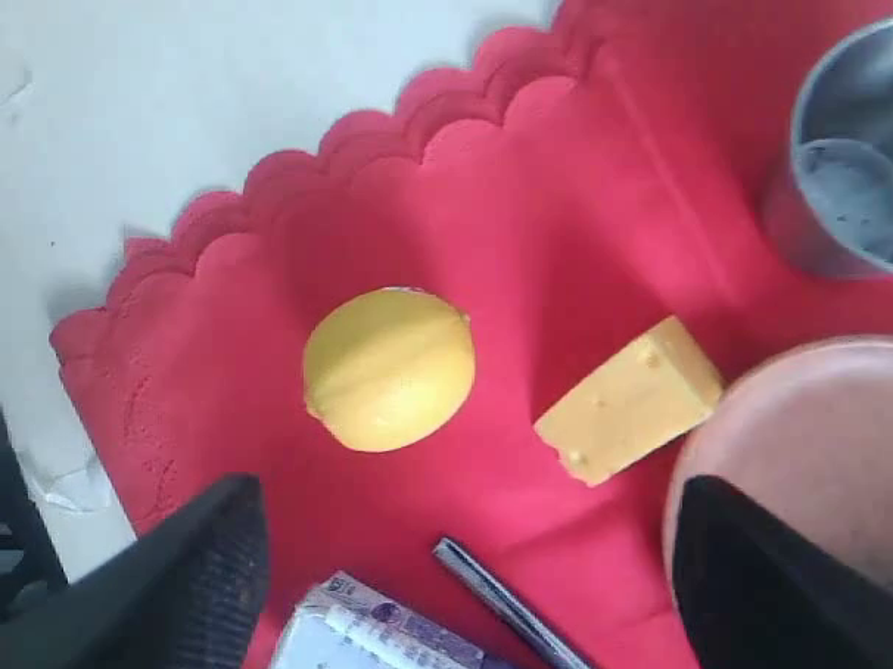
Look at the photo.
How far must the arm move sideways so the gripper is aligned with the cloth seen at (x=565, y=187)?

Probably 4.0 cm right.

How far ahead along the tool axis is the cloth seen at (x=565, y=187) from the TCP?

The cloth seen at (x=565, y=187) is 19.6 cm ahead.

